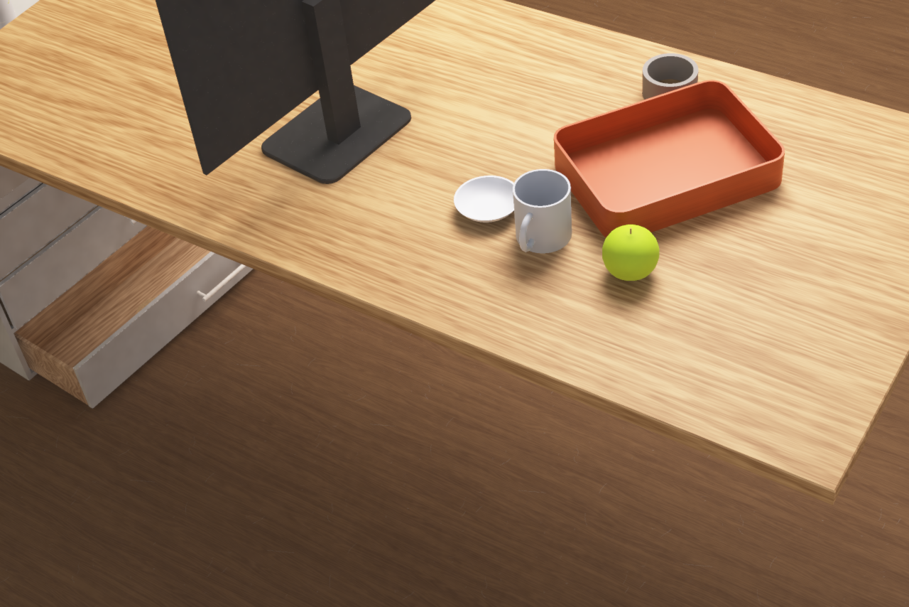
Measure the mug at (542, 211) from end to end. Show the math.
Actual size ≈ 12.6 cm
Endpoints: (541, 169), (543, 252)
Size in pixels = sqrt((543 - 541)^2 + (252 - 169)^2) = 83 px
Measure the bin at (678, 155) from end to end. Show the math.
Actual size ≈ 32.3 cm
Endpoints: (571, 190), (766, 127)
Size in pixels = sqrt((766 - 571)^2 + (190 - 127)^2) = 205 px
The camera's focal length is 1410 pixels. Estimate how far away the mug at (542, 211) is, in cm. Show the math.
Depth = focal length * actual size / size in pixels = 1410 * 12.6 / 83 = 214.0 cm
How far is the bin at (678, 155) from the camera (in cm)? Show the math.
Depth = focal length * actual size / size in pixels = 1410 * 32.3 / 205 = 222.2 cm
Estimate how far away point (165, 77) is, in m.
2.522
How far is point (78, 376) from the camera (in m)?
3.067
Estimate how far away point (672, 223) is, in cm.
214.3
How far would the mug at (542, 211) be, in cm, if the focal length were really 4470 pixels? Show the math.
Depth = focal length * actual size / size in pixels = 4470 * 12.6 / 83 = 678.6 cm
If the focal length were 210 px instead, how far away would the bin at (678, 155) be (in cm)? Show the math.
Depth = focal length * actual size / size in pixels = 210 * 32.3 / 205 = 33.1 cm
